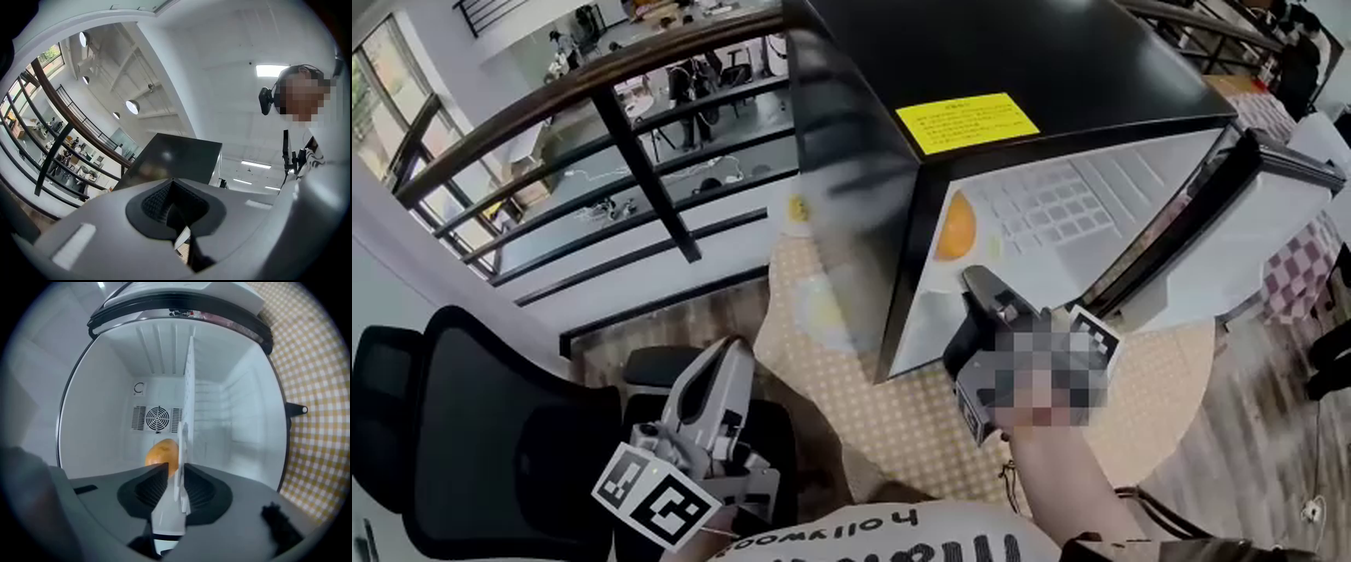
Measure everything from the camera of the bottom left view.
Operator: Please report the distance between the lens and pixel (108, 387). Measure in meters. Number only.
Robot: 0.180
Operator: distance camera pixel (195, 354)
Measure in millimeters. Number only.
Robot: 187
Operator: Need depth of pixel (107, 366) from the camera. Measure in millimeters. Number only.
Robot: 157
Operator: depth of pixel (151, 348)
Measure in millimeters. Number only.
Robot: 173
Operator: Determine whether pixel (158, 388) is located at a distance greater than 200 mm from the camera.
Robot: Yes
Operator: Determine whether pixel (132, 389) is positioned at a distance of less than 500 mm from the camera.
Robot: Yes
